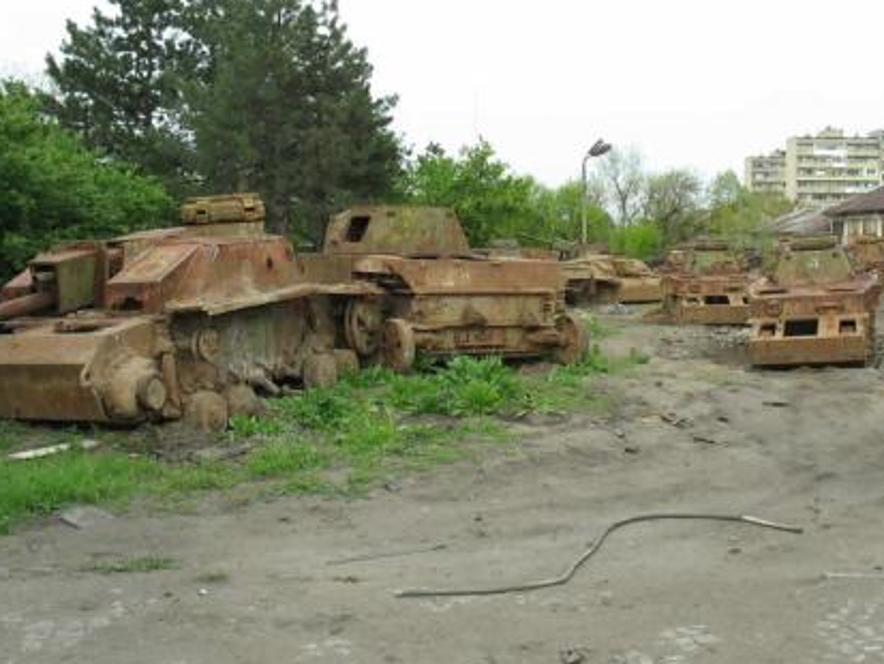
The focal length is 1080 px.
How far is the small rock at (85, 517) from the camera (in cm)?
715.4
